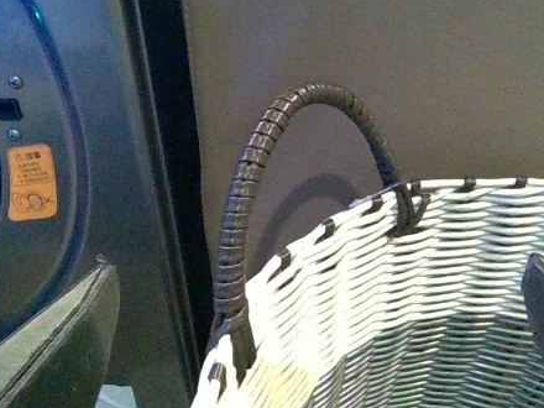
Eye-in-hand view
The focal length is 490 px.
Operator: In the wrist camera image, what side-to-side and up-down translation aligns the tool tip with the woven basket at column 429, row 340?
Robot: The sideways and vertical offset from the gripper's axis to the woven basket at column 429, row 340 is 0.11m to the right and 0.23m down.
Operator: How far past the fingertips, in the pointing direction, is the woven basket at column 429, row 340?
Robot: The approach-axis offset between the TCP and the woven basket at column 429, row 340 is 0.17m.
